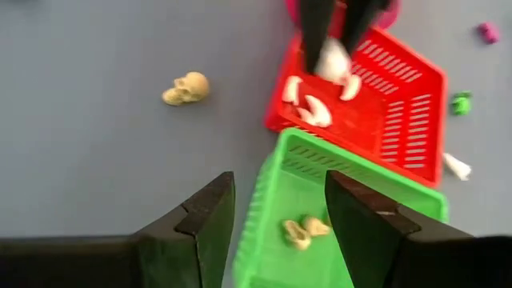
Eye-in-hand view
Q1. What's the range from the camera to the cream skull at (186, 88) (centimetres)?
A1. 18.6cm

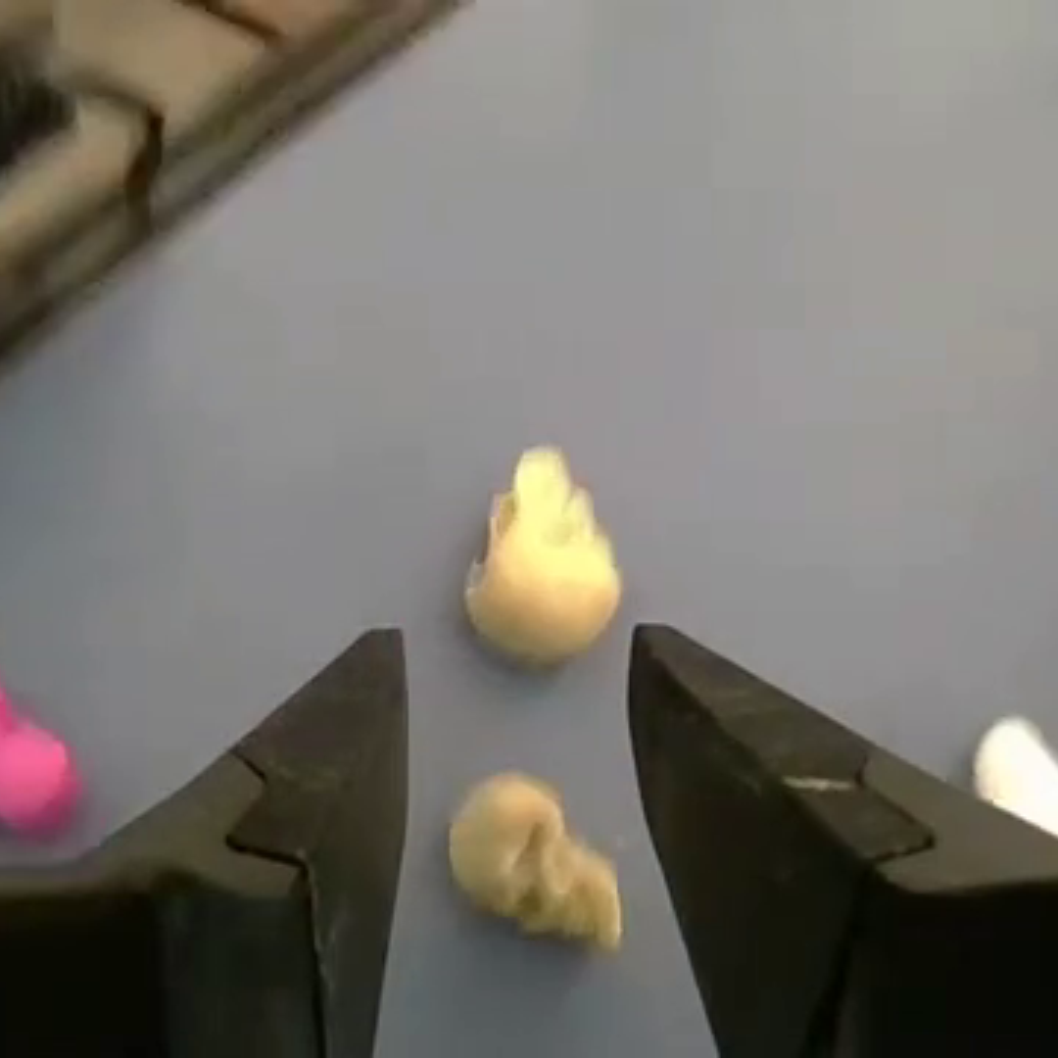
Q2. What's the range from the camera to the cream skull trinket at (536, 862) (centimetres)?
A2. 12.2cm

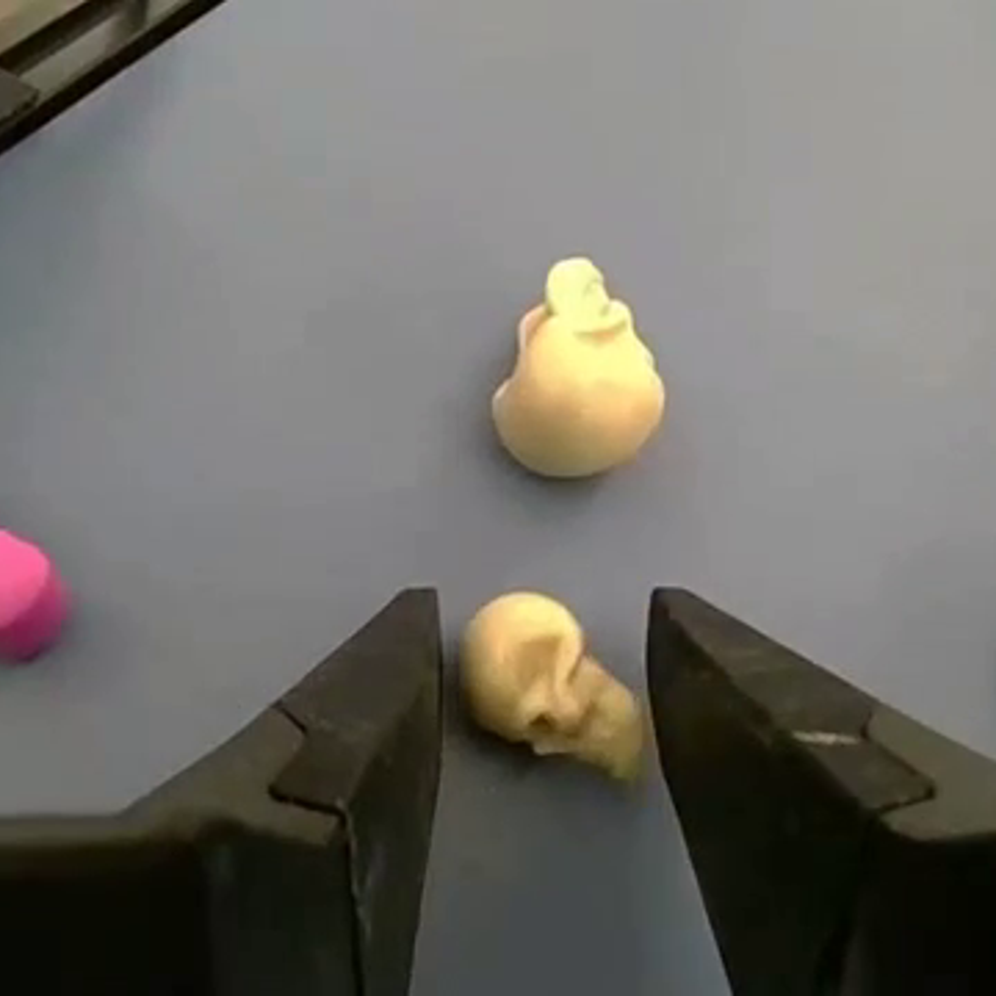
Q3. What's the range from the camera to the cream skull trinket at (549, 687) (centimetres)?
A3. 10.2cm

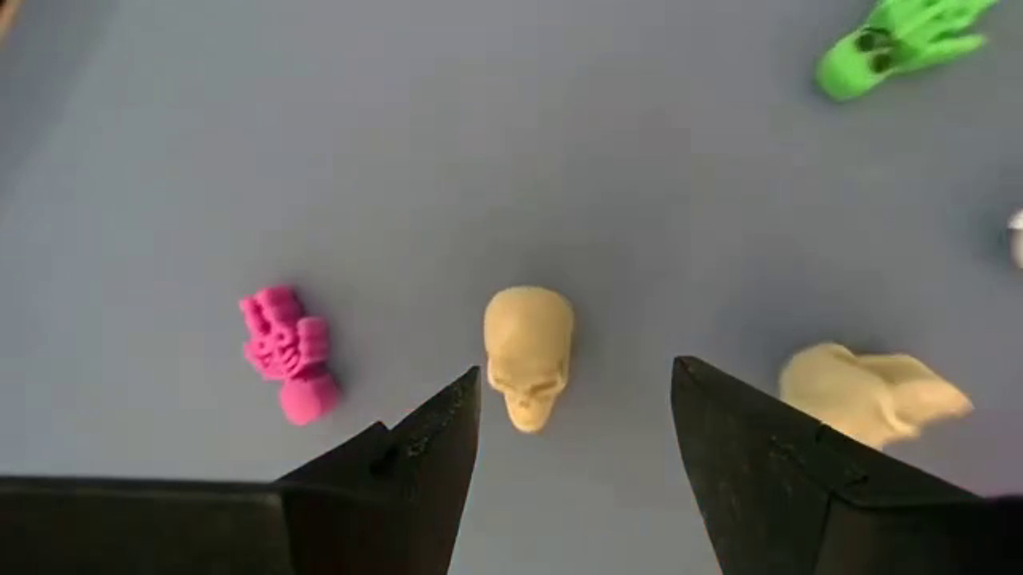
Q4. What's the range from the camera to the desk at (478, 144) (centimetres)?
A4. 12.0cm

